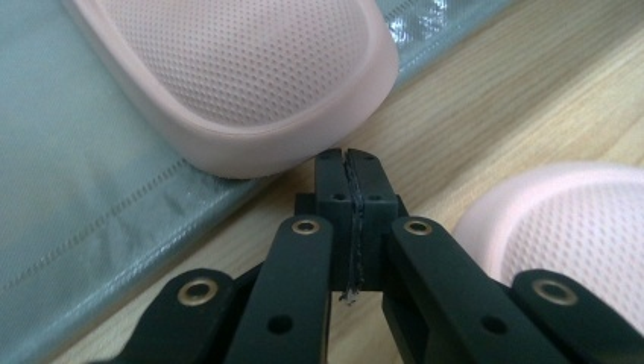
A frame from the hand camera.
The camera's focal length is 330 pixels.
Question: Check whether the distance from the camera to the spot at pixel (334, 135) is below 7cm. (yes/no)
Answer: No

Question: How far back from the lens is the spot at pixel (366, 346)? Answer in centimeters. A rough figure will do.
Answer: It's 11cm away.

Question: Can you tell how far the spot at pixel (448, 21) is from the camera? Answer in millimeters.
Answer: 138mm.

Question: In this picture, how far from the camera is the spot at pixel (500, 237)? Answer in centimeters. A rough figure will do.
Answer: Somewhere near 9cm.

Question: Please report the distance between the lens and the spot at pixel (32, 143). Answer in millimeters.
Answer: Looks like 136mm.

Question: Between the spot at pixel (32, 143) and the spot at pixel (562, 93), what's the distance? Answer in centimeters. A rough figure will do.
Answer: 22cm or so.

